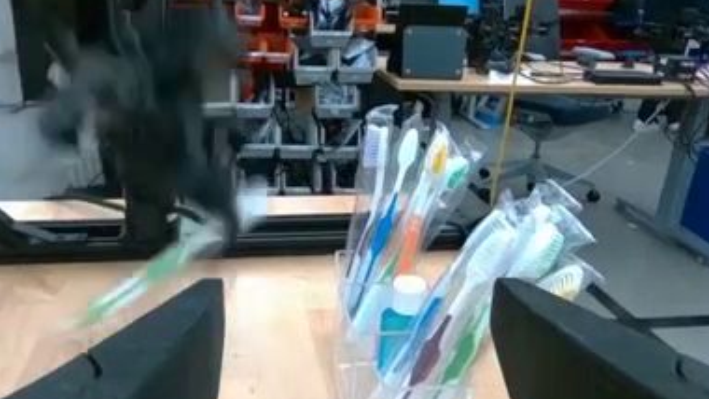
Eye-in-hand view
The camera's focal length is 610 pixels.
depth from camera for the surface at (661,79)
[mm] Somewhere near 2519 mm.
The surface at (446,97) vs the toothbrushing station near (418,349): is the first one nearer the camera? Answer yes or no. no
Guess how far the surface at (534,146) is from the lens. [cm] Its depth is about 333.8 cm.
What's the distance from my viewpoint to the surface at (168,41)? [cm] 37.6 cm from the camera.
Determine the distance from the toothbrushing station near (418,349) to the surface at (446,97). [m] About 2.154 m, straight-line.
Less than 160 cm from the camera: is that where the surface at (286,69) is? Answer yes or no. no
